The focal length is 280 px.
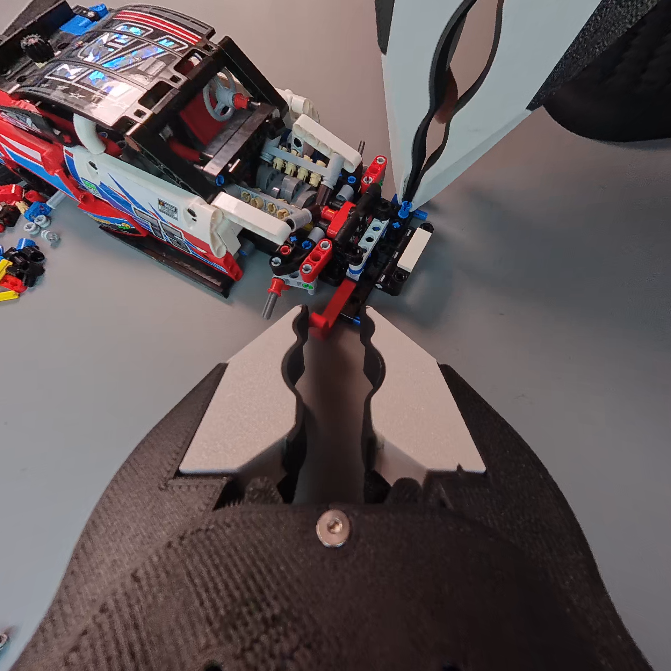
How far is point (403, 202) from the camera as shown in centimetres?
15.3

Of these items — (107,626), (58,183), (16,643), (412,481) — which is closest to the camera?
(107,626)

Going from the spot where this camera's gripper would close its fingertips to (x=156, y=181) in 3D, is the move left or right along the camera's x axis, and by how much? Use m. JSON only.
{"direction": "left", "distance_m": 0.083}

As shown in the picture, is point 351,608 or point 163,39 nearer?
point 351,608

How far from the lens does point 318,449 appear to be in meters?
0.14

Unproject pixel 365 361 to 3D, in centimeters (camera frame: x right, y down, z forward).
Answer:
(1.2, 1.0, 10.9)

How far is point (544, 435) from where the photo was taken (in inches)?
5.36

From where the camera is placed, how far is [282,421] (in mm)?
75

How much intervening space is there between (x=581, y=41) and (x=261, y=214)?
0.394 feet

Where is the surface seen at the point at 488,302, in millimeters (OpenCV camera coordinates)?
(86, -19, 159)

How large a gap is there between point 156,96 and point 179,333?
0.11 m

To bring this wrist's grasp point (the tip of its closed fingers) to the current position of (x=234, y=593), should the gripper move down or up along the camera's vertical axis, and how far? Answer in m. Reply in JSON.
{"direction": "down", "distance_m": 0.053}

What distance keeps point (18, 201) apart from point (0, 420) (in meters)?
0.15

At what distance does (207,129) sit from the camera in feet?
0.47

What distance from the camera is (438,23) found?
0.09m

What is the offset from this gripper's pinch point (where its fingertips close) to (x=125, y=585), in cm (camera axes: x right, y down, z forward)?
(-3.2, 5.3, -10.9)

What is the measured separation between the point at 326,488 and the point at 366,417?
0.08 meters

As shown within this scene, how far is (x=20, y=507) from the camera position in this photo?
0.14m

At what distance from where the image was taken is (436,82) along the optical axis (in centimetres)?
10.9

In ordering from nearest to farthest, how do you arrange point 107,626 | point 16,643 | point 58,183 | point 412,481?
point 107,626, point 412,481, point 16,643, point 58,183

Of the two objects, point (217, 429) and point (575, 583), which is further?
point (217, 429)

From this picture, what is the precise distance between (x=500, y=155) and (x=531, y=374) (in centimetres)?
14.9

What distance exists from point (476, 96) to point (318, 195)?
0.254ft

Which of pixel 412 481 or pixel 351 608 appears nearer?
pixel 351 608

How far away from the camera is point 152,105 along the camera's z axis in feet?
0.40

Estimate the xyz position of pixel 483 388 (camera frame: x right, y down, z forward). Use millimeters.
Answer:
(76, 27, 144)

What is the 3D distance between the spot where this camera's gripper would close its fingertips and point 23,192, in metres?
0.24
